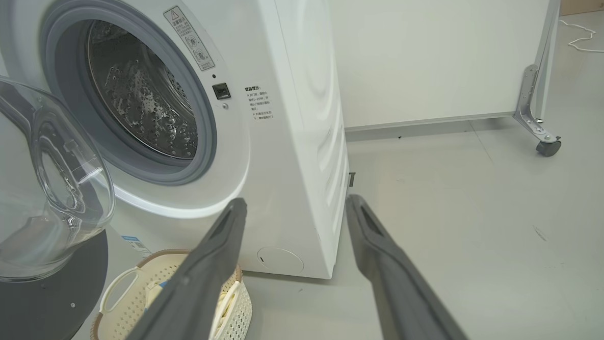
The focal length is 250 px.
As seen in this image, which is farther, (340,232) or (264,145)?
(340,232)

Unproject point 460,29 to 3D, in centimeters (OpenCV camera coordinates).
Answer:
(47.8, -42.5, 75.6)

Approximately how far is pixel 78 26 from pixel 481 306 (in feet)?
2.81

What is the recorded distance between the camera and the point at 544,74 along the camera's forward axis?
0.80 metres

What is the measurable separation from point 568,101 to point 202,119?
4.432 ft

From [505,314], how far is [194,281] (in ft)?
1.99

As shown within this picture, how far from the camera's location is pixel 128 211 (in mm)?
591

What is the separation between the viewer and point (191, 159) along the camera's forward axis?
0.50 m

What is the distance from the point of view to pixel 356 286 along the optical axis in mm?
562

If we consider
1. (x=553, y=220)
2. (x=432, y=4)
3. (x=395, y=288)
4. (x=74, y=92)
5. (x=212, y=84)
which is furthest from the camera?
(x=432, y=4)

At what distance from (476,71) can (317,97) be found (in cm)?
65.6

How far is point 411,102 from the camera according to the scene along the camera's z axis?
90.7 centimetres

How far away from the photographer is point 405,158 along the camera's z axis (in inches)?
35.53

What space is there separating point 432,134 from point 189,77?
0.92 metres

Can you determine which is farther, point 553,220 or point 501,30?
point 501,30

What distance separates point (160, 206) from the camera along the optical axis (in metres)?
0.56

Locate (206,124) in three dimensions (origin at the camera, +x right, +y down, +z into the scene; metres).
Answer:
(-0.150, -0.071, 0.394)

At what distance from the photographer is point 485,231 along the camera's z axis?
604 millimetres

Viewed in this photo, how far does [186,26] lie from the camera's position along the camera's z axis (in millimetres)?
311

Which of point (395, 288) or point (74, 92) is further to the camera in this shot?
point (74, 92)

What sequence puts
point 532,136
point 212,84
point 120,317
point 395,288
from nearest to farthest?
point 395,288, point 212,84, point 120,317, point 532,136

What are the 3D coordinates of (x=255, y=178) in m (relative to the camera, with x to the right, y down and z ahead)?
(-0.078, 0.014, 0.421)

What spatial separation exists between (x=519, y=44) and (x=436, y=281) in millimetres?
757
